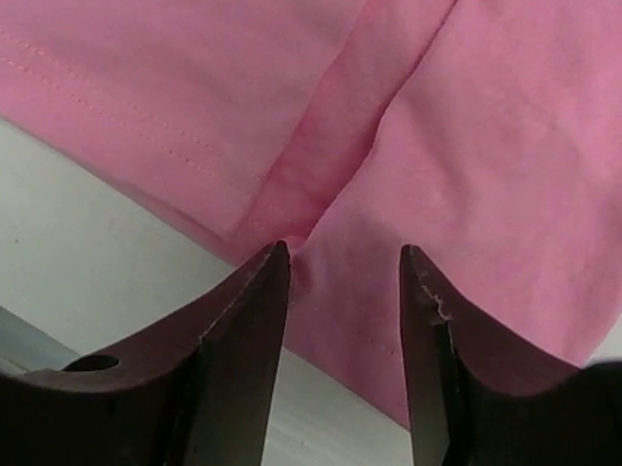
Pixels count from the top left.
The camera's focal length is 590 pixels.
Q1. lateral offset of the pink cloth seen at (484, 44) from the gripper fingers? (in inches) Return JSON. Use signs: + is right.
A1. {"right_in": 1.5}

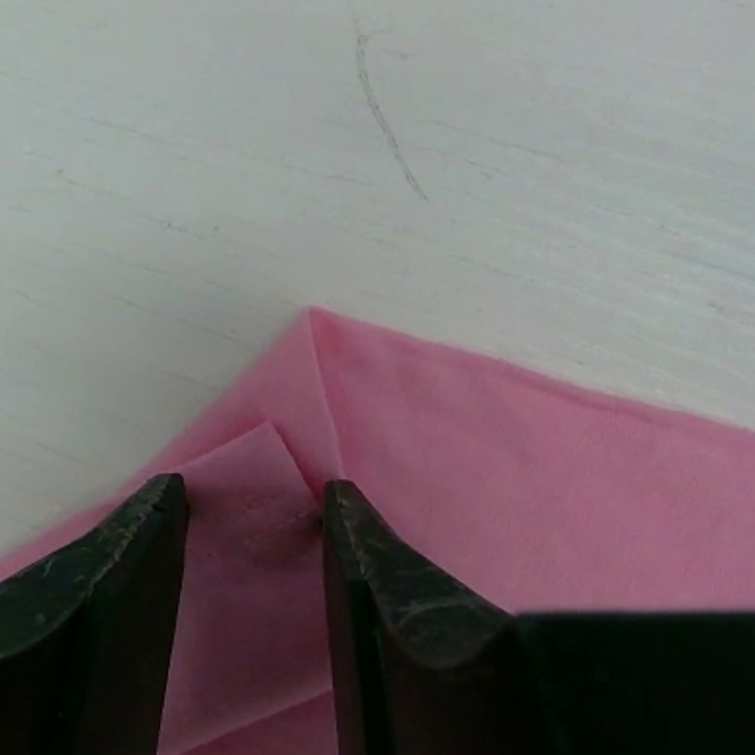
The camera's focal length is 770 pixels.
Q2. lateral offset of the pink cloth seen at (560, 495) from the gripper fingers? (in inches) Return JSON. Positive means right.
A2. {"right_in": 2.4}

